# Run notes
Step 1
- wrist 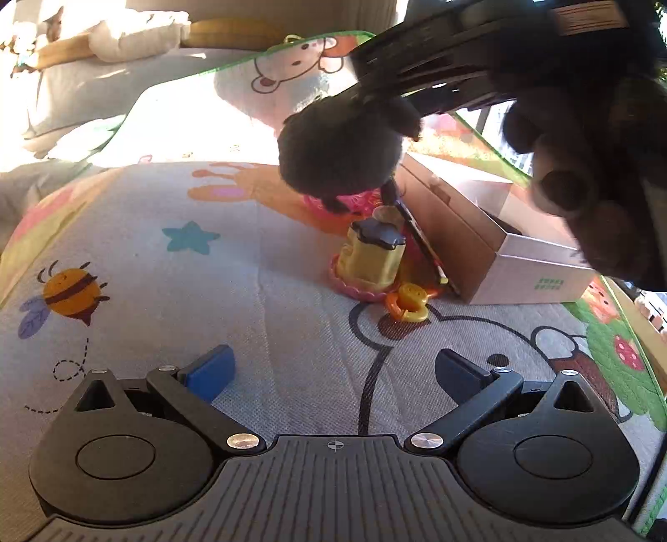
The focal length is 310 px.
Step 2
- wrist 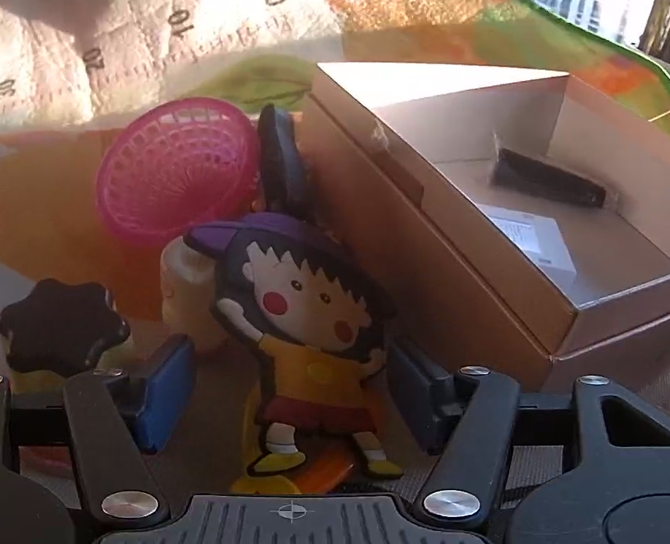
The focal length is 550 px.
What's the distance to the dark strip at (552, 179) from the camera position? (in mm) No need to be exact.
315 millimetres

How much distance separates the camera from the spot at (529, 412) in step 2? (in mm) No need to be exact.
96 millimetres

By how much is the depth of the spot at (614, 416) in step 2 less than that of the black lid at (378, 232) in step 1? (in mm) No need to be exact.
125 millimetres

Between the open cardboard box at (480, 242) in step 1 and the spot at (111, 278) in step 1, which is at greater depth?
the open cardboard box at (480, 242) in step 1

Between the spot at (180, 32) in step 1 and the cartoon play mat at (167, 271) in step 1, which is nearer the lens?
the cartoon play mat at (167, 271) in step 1

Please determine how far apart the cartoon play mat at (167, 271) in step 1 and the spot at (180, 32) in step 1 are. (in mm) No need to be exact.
1133 millimetres

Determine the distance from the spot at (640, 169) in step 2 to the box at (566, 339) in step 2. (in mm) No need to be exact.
223 millimetres

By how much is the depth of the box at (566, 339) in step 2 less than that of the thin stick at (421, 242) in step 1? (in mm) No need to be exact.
89 millimetres

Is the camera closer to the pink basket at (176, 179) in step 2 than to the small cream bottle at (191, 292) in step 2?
no

